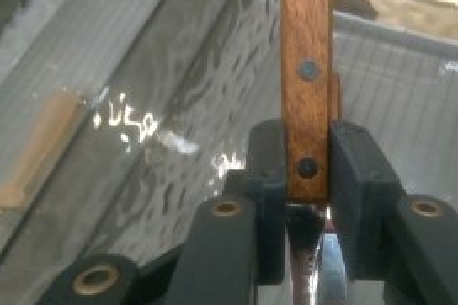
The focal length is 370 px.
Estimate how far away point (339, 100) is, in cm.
22.9
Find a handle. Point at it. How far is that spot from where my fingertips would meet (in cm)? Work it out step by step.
Where the fingertips would meet: pixel (302, 146), depth ≈ 11.2 cm
Handle: pixel (53, 128), depth ≈ 23.7 cm
Forward = object depth - fingertip depth = 23.7 - 11.2 = 12.5 cm
Right of the fingertips ≈ -15.3 cm
Down from the fingertips ≈ -0.4 cm
Straight-line distance = sqrt(forward^2 + right^2 + down^2) = sqrt(12.5^2 + (-15.3)^2 + (-0.4)^2) = 19.8 cm
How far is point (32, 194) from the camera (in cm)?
22.7
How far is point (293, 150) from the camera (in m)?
0.09
